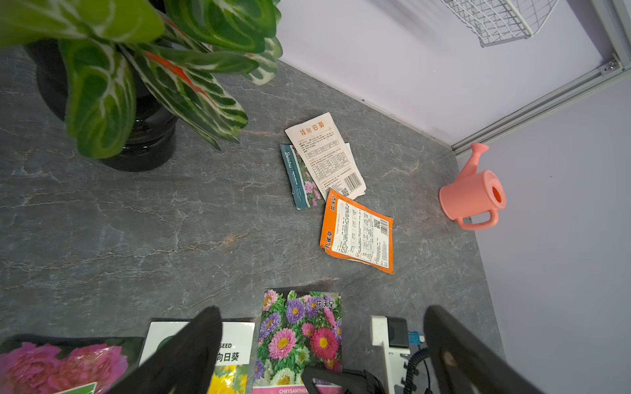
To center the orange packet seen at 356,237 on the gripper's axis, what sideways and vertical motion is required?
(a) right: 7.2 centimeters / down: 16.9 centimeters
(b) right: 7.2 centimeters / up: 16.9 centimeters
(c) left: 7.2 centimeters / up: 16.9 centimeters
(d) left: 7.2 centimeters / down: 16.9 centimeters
a
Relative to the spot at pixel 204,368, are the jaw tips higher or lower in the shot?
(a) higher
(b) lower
a
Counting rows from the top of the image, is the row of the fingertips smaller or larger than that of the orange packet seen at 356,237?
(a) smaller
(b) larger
b
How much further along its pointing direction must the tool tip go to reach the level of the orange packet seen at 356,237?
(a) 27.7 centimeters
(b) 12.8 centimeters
a
